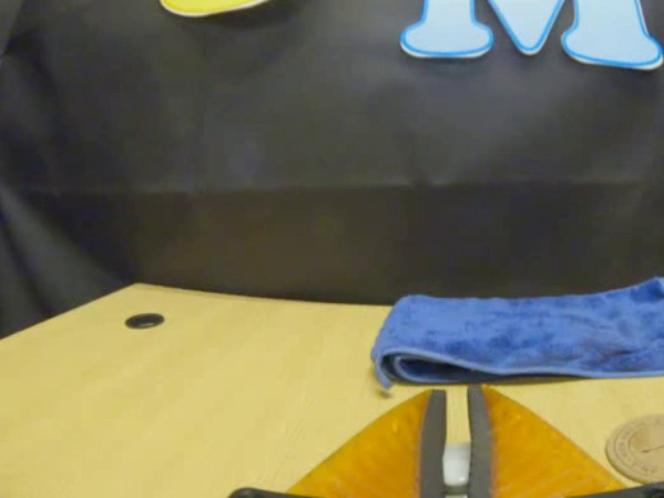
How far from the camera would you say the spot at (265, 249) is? 25.8 in
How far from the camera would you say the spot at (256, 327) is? 22.1 in
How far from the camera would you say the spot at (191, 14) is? 22.0 in
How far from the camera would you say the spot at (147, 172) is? 25.8 in
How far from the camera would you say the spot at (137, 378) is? 15.5 in
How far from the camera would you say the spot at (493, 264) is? 22.7 in
